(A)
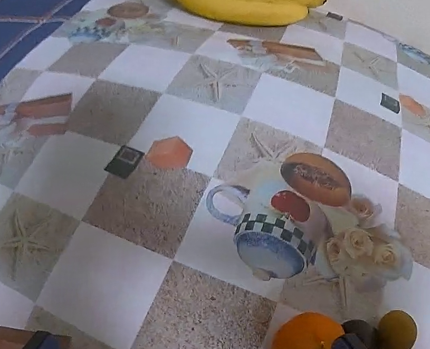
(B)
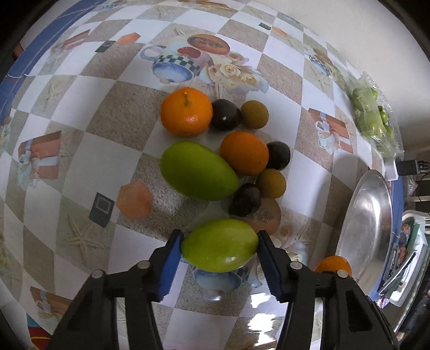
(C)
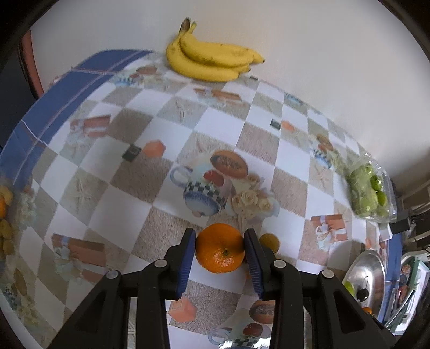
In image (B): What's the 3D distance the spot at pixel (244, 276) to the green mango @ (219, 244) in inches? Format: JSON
{"result_in": 2.4}
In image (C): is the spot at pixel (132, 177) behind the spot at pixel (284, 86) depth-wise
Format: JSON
{"result": false}
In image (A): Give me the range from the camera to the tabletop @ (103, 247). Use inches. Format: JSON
{"result_in": 7.3}
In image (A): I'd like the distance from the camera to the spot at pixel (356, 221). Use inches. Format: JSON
{"result_in": 8.0}
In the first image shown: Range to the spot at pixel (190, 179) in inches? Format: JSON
{"result_in": 8.4}
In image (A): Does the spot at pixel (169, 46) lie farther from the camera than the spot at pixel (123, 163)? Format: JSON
{"result": true}
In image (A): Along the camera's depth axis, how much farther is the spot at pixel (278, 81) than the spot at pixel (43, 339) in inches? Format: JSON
{"result_in": 7.5}
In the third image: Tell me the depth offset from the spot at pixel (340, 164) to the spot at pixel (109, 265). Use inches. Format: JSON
{"result_in": -5.8}
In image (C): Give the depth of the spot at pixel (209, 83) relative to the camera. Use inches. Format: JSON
{"result_in": 11.4}
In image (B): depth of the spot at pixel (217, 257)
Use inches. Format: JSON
{"result_in": 3.9}
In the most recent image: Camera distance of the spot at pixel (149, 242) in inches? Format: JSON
{"result_in": 6.4}
